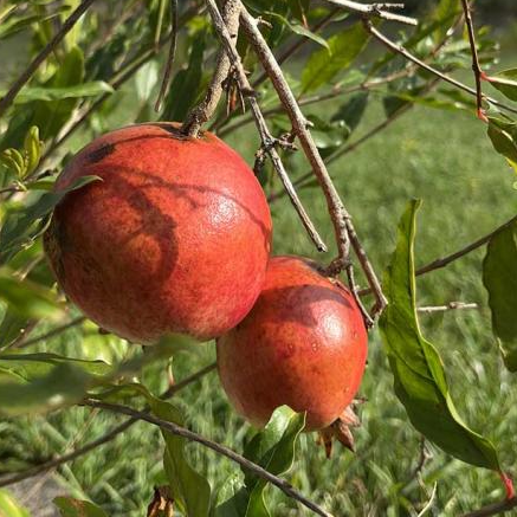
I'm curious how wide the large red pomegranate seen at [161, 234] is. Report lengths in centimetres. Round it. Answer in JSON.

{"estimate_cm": 8}

